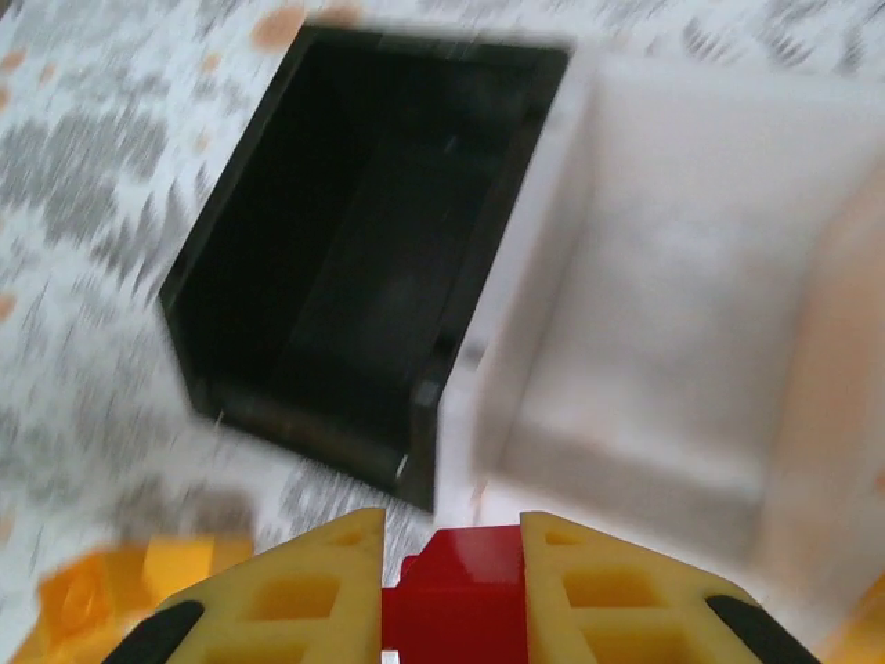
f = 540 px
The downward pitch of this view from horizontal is 67 degrees.
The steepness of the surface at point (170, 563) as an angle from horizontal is 1 degree.
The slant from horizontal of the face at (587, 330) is 2 degrees.
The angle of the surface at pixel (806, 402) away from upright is 1 degree.
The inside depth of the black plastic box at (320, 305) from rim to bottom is 0.076 m.
